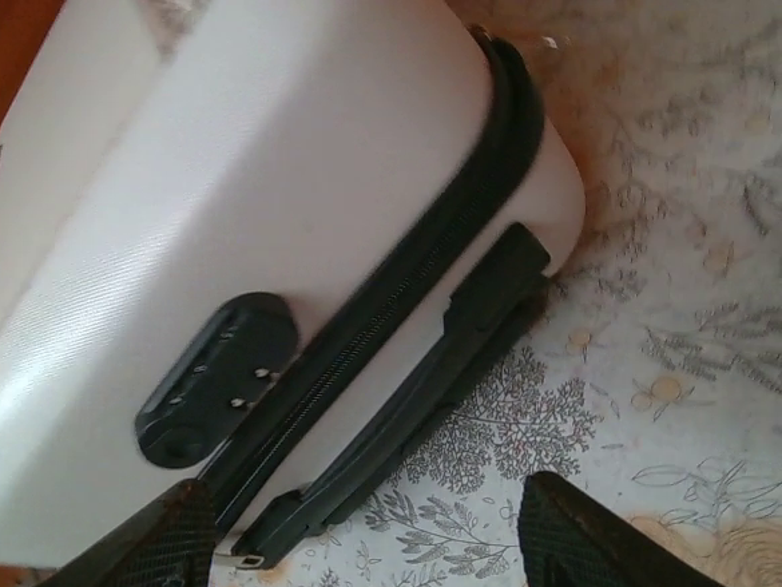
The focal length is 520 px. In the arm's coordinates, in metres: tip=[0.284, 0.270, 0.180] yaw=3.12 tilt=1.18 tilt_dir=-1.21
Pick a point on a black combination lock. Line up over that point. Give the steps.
Black combination lock: pixel (214, 379)
Going straight down, the gripper lands at: (661, 574)
Error right in the image: about -0.083 m
Error up in the image: about 0.058 m
Image right, in the arm's axes = (cos(yaw), sin(yaw)) = (cos(3.12), sin(3.12)) = (-1.000, 0.022)
Image up, in the arm's axes = (-sin(yaw), cos(yaw)) = (-0.022, -1.000)
Move = error right * image right + error up * image up = -0.083 * (-1.000, 0.022) + 0.058 * (-0.022, -1.000) = (0.082, -0.060) m
Target = tip + move = (0.284, 0.270) + (0.082, -0.060) = (0.366, 0.210) m
Distance to move = sqrt(0.082^2 + (-0.060)^2) = 0.102 m
Lined up before the move (within 0.02 m)? 0.102 >= 0.02, so no
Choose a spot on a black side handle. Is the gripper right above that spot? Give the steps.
Black side handle: pixel (421, 403)
Going straight down, the gripper lands at: (661, 574)
Error right in the image: about -0.063 m
Error up in the image: about 0.072 m
Image right, in the arm's axes = (cos(yaw), sin(yaw)) = (cos(3.12), sin(3.12)) = (-1.000, 0.022)
Image up, in the arm's axes = (-sin(yaw), cos(yaw)) = (-0.022, -1.000)
Move = error right * image right + error up * image up = -0.063 * (-1.000, 0.022) + 0.072 * (-0.022, -1.000) = (0.061, -0.073) m
Target = tip + move = (0.284, 0.270) + (0.061, -0.073) = (0.345, 0.197) m
Distance to move = sqrt(0.061^2 + (-0.073)^2) = 0.095 m
Lined up (within 0.02 m)? 0.095 >= 0.02, so no
